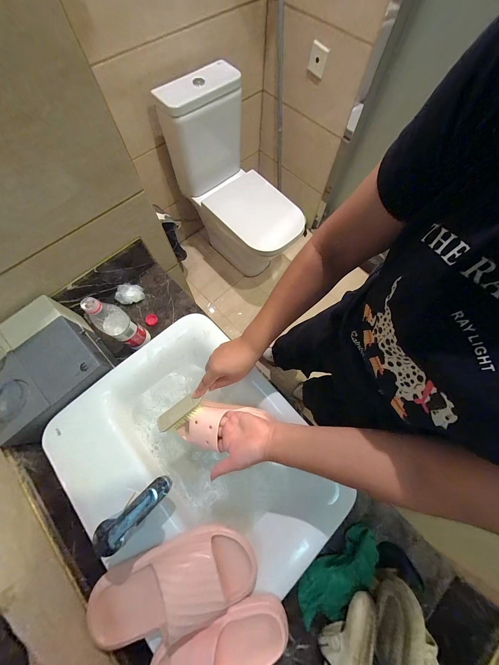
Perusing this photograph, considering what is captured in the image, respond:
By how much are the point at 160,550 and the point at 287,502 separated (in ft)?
0.82

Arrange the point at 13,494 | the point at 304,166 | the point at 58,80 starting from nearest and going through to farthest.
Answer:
the point at 58,80
the point at 13,494
the point at 304,166

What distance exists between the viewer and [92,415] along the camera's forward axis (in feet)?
1.67

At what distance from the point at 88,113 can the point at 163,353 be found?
0.48 metres

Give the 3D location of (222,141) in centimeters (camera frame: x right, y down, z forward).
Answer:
(-14.5, -102.0, 123.2)

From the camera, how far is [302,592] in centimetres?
46.7

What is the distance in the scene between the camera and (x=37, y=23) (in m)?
0.31

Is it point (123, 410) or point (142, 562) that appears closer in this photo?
point (142, 562)

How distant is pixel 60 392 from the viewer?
48.5cm

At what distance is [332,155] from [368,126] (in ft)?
0.75

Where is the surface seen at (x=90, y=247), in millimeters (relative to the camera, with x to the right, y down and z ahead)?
(-404, -217, 589)

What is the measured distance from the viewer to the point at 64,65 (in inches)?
13.98

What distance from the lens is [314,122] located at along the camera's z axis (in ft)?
3.86

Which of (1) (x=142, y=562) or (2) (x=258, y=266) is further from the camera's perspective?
(2) (x=258, y=266)

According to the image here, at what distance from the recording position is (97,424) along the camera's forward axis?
1.662ft

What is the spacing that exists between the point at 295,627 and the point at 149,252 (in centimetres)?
96.5

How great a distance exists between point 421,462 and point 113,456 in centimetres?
54.8

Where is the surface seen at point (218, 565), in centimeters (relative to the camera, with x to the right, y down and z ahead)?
(-5.1, 39.3, 39.0)

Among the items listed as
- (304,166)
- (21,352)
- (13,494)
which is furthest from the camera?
(304,166)

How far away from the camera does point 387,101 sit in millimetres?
992

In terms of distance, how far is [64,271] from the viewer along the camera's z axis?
0.58m

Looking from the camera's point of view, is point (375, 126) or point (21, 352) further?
point (375, 126)

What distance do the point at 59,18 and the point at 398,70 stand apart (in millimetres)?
1174
